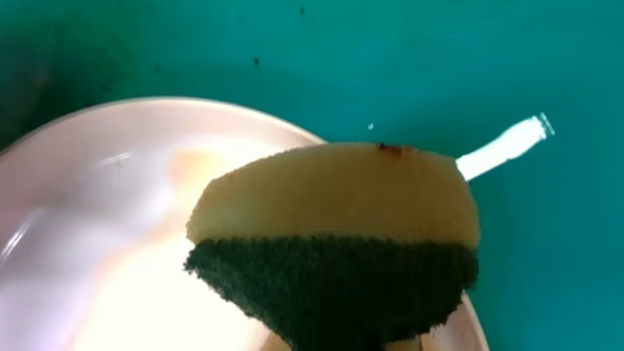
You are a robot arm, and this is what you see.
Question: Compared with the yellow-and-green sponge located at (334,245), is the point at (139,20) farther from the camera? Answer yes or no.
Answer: Yes

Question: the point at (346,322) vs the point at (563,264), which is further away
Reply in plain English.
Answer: the point at (563,264)

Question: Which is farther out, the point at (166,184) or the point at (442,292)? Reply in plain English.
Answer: The point at (166,184) is deeper.

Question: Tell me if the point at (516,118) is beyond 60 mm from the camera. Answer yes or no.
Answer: Yes

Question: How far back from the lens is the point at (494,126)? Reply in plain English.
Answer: Approximately 129 mm.

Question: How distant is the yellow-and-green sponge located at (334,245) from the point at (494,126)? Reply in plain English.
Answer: It's about 80 mm.

